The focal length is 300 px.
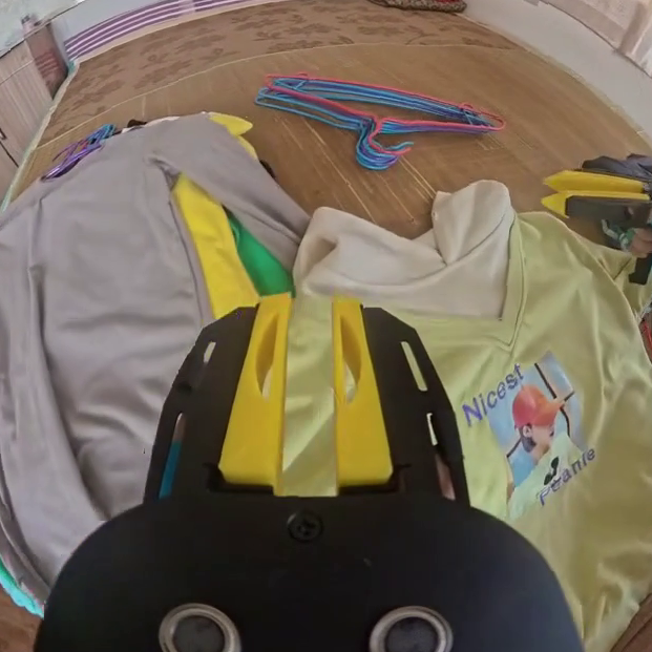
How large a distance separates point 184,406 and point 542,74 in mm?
1395

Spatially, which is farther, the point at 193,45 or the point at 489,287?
the point at 193,45

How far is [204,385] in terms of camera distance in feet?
0.266

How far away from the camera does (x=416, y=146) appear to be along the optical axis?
1.368 ft

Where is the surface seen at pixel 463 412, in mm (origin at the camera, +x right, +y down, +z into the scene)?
(110, 71, 221)

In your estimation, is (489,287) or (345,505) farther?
(489,287)

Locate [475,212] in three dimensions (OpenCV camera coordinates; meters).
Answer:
(0.175, -0.128, 0.303)

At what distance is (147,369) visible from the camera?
0.235 m

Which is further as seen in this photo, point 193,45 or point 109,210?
point 193,45

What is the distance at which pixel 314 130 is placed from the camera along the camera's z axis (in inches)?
16.76

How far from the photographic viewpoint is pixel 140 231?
10.17 inches

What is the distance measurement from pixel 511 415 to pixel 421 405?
22.6 cm

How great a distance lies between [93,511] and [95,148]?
0.496 metres

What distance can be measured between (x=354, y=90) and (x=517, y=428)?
1.915 ft

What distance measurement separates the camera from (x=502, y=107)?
50.9 centimetres

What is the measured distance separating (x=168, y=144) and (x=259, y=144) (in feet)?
0.618

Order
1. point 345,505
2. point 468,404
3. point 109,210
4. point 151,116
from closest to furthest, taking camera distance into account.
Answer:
1. point 345,505
2. point 468,404
3. point 109,210
4. point 151,116

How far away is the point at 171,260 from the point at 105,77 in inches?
42.02

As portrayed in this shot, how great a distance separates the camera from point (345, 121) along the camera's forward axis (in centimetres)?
41.3

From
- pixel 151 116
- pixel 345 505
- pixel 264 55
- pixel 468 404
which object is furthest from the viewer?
pixel 264 55

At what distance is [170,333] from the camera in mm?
239

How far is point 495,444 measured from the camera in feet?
0.748

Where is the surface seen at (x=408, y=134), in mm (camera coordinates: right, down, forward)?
(145, -322, 428)
